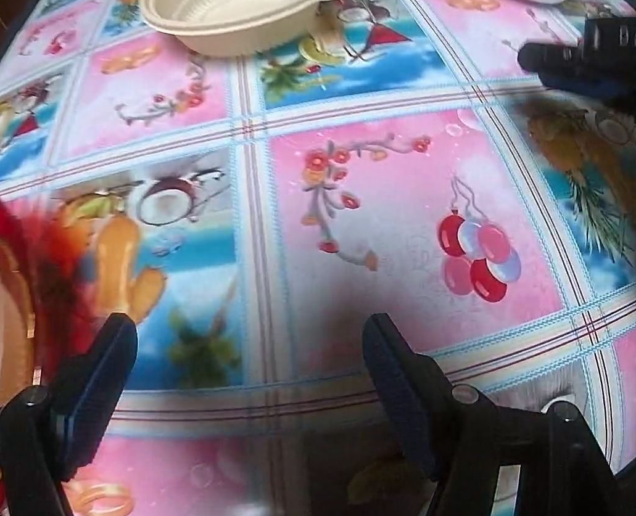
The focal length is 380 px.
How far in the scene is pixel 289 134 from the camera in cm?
19.9

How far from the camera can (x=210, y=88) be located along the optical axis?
0.220m

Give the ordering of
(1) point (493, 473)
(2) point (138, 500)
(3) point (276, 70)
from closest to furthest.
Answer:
(1) point (493, 473) → (2) point (138, 500) → (3) point (276, 70)

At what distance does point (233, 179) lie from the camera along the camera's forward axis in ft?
0.620

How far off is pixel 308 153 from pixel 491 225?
0.100m

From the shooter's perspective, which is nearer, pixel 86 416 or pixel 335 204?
pixel 86 416

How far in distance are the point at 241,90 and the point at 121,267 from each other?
12.9 centimetres

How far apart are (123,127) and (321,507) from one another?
24.0 cm

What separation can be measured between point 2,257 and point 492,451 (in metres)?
0.188

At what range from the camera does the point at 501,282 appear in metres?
0.157

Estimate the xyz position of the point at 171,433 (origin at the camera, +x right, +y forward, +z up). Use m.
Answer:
(-0.057, 0.138, -0.075)

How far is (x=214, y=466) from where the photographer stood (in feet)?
0.432

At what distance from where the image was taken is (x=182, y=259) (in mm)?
172

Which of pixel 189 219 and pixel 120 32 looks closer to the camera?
pixel 189 219

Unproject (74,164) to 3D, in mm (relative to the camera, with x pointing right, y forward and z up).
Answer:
(-155, 203, 58)

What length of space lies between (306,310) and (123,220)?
0.110 metres

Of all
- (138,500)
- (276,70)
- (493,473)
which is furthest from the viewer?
(276,70)

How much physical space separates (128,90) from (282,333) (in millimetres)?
205

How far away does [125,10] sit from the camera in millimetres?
284

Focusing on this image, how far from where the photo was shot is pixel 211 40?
0.198 metres

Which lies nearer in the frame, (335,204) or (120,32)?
(335,204)

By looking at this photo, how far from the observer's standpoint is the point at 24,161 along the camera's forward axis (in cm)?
21.0

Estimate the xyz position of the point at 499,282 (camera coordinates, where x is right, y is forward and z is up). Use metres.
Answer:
(0.082, 0.157, -0.013)
